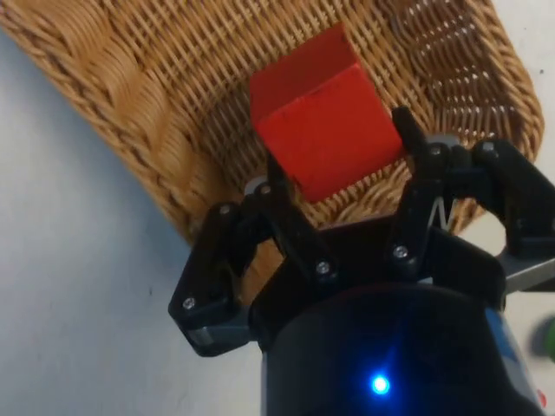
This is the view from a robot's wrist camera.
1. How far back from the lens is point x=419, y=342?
4.3 inches.
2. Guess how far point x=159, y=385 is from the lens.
Close to 13.8 inches.
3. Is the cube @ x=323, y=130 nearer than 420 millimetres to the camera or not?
Yes.
